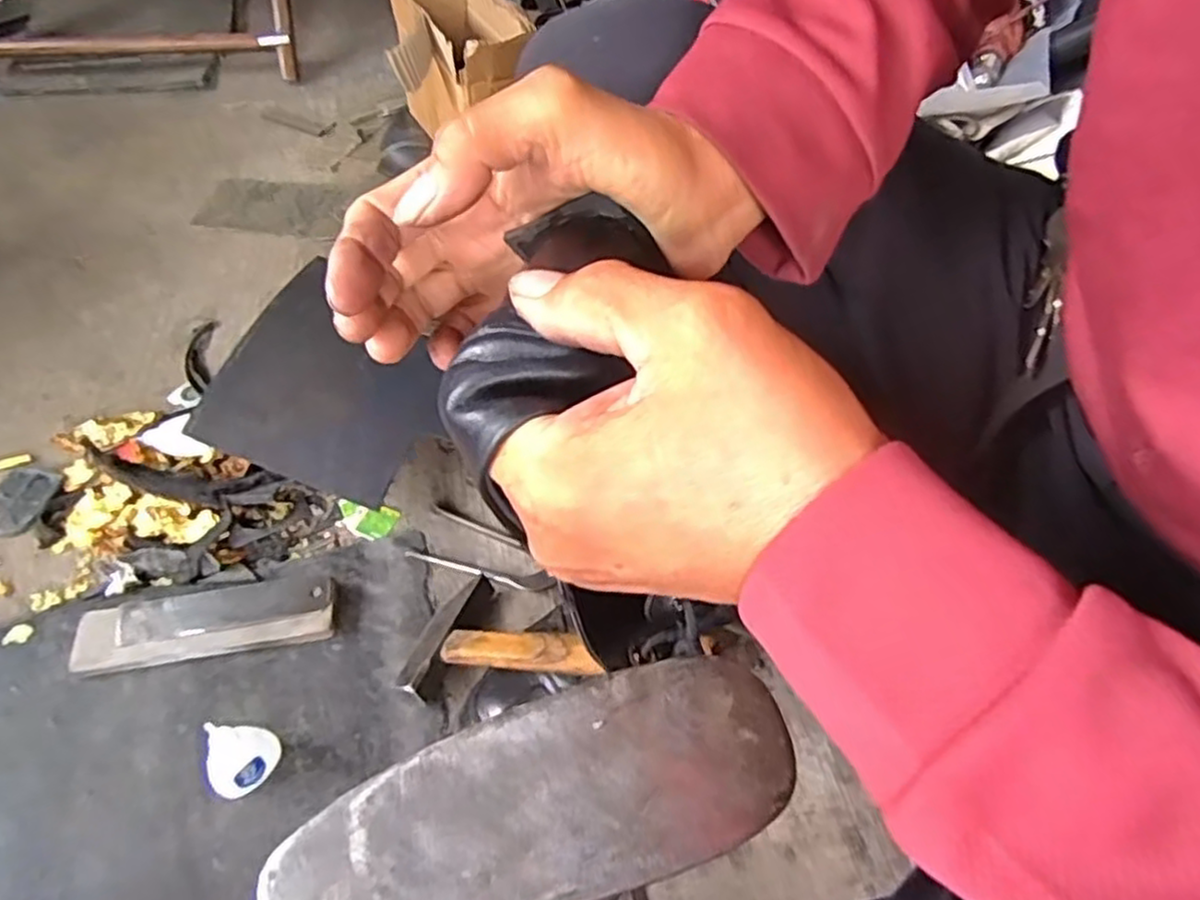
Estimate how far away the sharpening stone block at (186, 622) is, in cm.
56.9
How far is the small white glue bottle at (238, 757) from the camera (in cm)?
48.3
